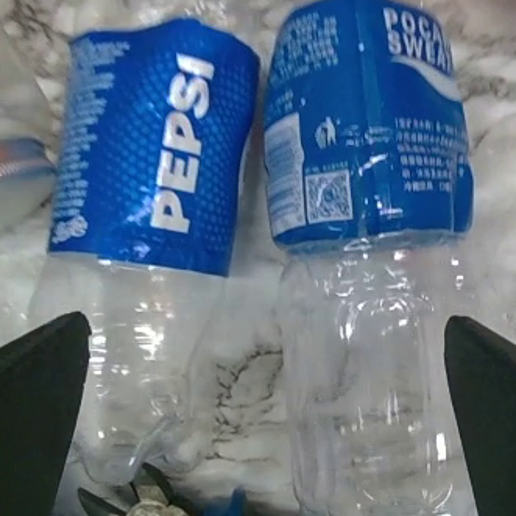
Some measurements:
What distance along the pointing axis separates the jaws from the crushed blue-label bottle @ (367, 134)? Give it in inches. 2.0
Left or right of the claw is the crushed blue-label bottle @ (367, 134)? right
